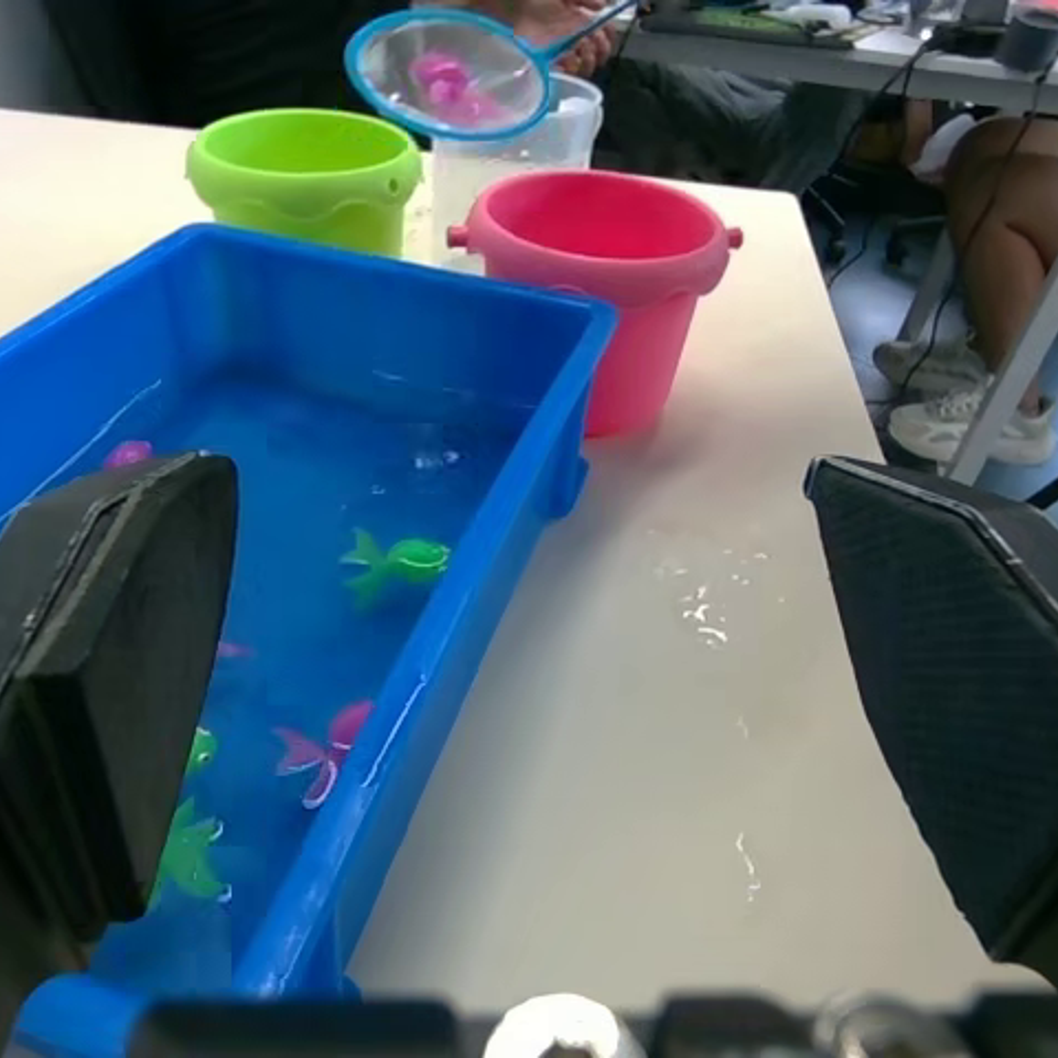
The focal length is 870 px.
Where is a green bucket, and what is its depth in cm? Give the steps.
Position in the image: (329, 177)
Opposite edges: (189, 149), (410, 193)
Span in the image = √((410 − 189)² + (193 − 149)²) = 225 px
Real span ≈ 10.6 cm
Distance = focal length × real span ÷ span in the image = 870 × 10.6 ÷ 225 = 41.0 cm
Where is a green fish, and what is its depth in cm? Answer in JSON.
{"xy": [417, 560], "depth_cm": 29.7}
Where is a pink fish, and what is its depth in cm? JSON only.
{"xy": [305, 754], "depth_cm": 23.9}
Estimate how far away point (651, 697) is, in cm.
27.7
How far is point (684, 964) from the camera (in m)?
0.210
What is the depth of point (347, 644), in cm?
27.1
